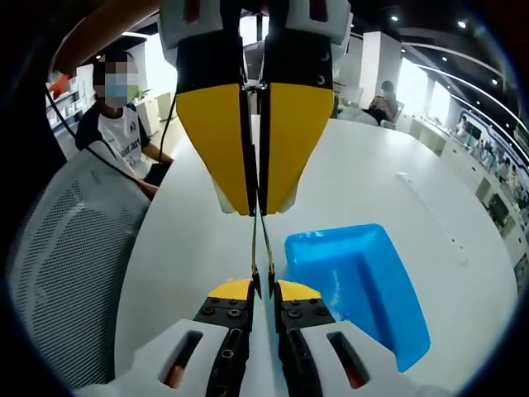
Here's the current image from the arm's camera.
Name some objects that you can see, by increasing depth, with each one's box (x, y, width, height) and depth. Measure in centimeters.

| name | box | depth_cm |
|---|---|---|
| blue plastic tray | [285, 224, 146, 147] | 18.2 |
| gray mesh chair | [380, 101, 24, 29] | 156.6 |
| white cabinet | [396, 112, 19, 21] | 199.8 |
| white cabinet | [136, 98, 24, 38] | 219.1 |
| white cabinet | [156, 93, 20, 29] | 282.1 |

